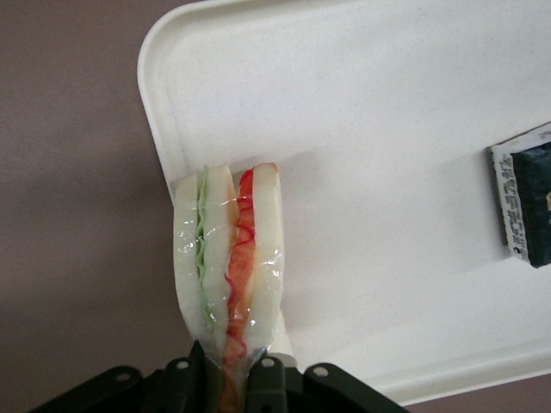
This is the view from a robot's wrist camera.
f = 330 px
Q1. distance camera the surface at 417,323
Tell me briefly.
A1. Approximately 9.0 inches.

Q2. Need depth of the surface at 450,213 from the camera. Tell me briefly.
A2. The depth is 8.2 inches.

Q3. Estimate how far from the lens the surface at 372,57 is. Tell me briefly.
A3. Around 7.1 inches.

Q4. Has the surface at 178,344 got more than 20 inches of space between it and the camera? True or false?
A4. False.

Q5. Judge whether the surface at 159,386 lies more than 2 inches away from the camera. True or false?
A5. True.

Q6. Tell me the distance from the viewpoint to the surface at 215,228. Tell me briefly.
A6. It's 4.9 inches away.

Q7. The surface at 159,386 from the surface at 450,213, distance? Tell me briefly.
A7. Straight line: 7.4 inches.

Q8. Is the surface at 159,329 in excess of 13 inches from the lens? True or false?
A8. False.

